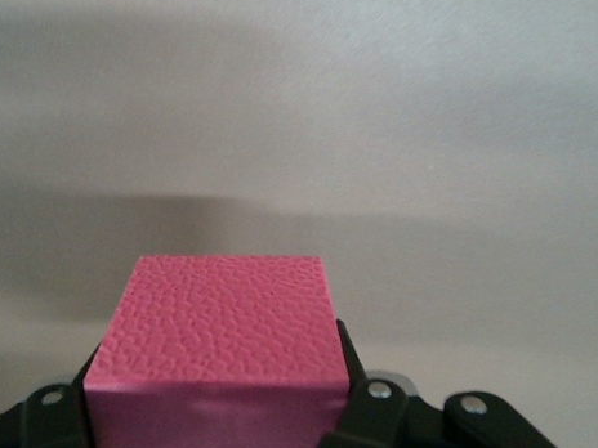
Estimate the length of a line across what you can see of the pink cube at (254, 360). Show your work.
Physical size ≈ 6.1 cm
Endpoints: (94, 360), (343, 360)
Size in pixels = 343 − 94 = 249 px
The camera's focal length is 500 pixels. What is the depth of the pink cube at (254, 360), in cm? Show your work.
Depth = focal length × physical size ÷ size in pixels = 500 × 6.1 ÷ 249 = 12.2 cm
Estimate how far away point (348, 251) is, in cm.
25.0
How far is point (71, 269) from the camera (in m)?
0.244
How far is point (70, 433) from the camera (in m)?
0.093
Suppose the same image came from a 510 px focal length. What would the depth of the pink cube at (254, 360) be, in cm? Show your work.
Depth = focal length × physical size ÷ size in pixels = 510 × 6.1 ÷ 249 = 12.5 cm
